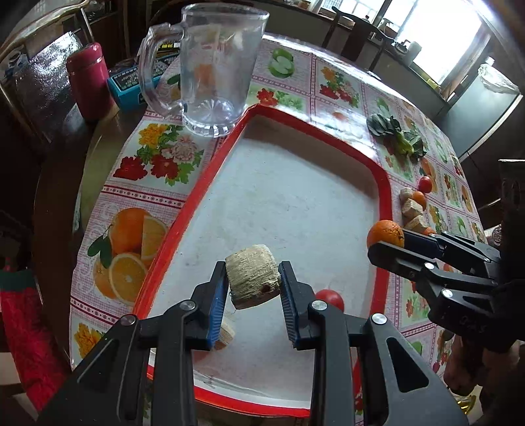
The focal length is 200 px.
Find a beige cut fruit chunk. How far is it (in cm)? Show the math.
Location: (254, 277)
Edge pixels: (229, 281), (277, 269)
Size in the image = √((277 − 229)² + (281 − 269)²) = 49 px
Real size ≈ 2.6 cm
Depth = focal length × real size / size in the image = 200 × 2.6 / 49 = 10.6 cm
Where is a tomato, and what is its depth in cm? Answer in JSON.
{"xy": [327, 295], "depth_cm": 15.6}
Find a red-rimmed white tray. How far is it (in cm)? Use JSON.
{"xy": [283, 185], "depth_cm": 21.6}
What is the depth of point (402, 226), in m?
0.24
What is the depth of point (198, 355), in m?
0.13
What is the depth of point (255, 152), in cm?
22.6
